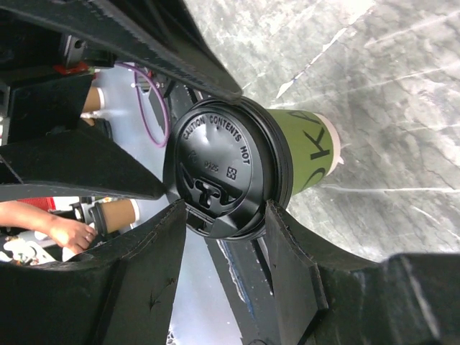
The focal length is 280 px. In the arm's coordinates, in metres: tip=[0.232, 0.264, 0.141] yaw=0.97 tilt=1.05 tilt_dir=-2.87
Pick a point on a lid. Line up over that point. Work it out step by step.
Lid: at (221, 162)
Where the gripper would land: (237, 202)
Gap right in the picture ≈ -0.014 m
Gap up in the picture ≈ 0.020 m
Picture right, in the arm's axes = (cos(yaw), sin(yaw)) = (cos(0.97), sin(0.97)) = (0.565, 0.825)
Picture up, in the arm's axes = (-sin(yaw), cos(yaw)) = (-0.825, 0.565)
Move = gap right · picture right + gap up · picture up = -0.014 · (0.565, 0.825) + 0.020 · (-0.825, 0.565) = (-0.024, 0.000) m
New position = tip + move = (0.232, 0.264) + (-0.024, 0.000) = (0.208, 0.264) m
Length of the move = √((-0.024)² + 0.000²) = 0.024 m
Lined up to begin with (within 0.02 m)? 0.024 ≥ 0.02, so no
